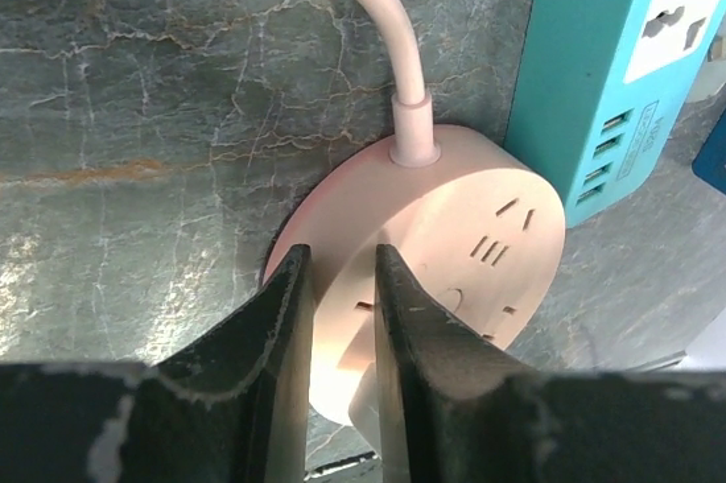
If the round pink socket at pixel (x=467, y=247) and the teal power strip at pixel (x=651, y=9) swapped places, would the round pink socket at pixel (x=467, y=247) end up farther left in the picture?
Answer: no
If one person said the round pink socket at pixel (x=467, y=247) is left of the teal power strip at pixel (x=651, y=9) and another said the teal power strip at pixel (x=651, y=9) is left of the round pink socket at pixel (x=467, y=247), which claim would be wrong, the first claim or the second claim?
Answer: the second claim
